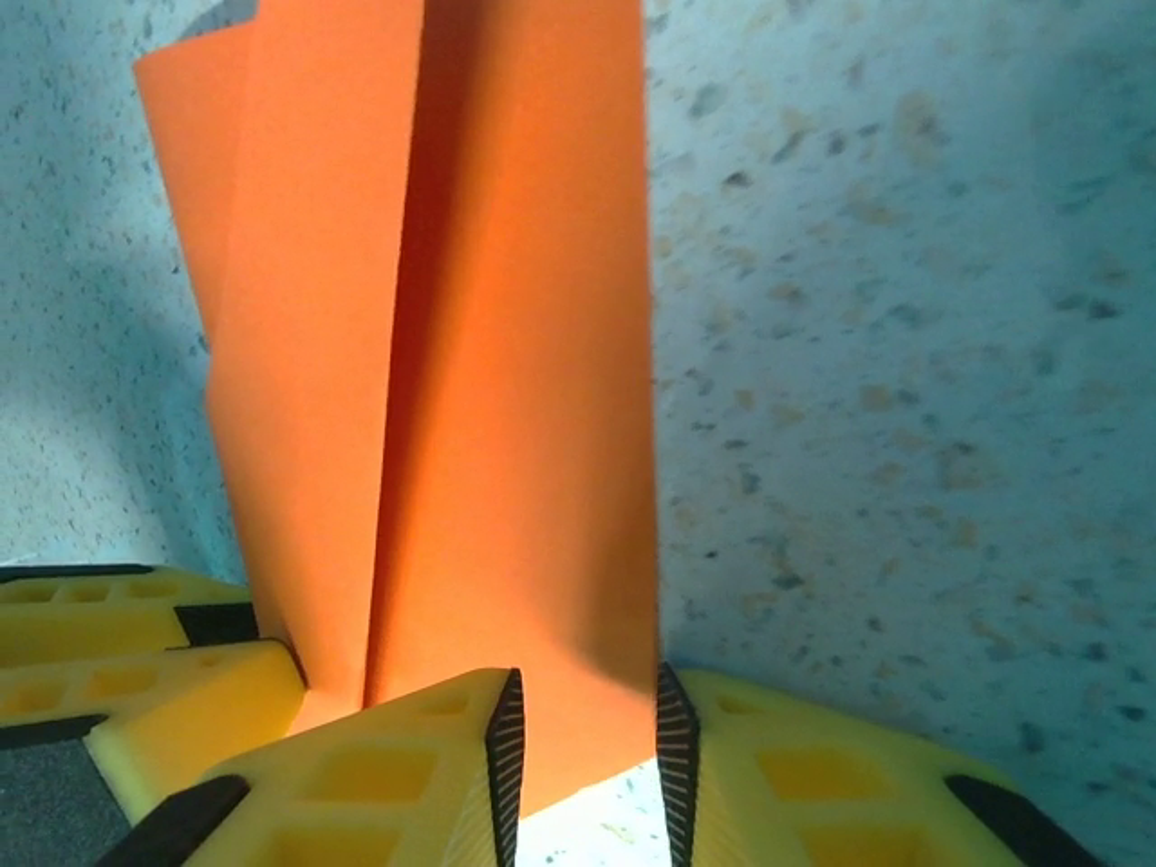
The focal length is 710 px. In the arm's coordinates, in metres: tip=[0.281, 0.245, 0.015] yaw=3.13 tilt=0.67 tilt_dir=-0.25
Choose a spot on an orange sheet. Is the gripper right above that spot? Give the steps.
Orange sheet: at (488, 542)
Going straight down, the gripper lands at: (621, 677)
Offset right in the picture ~ -0.023 m
Offset up in the picture ~ 0.014 m
Picture right, in the arm's axes = (cos(yaw), sin(yaw)) = (cos(3.13), sin(3.13)) = (-1.000, 0.012)
Picture up, in the arm's axes = (-sin(yaw), cos(yaw)) = (-0.012, -1.000)
Move = offset right * picture right + offset up * picture up = -0.023 * (-1.000, 0.012) + 0.014 * (-0.012, -1.000) = (0.023, -0.014) m
Goal = tip + move = (0.281, 0.245) + (0.023, -0.014) = (0.304, 0.231) m
Length of the move = sqrt(0.023**2 + (-0.014)**2) = 0.027 m
Lined up (within 0.02 m)? 0.027 >= 0.02, so no
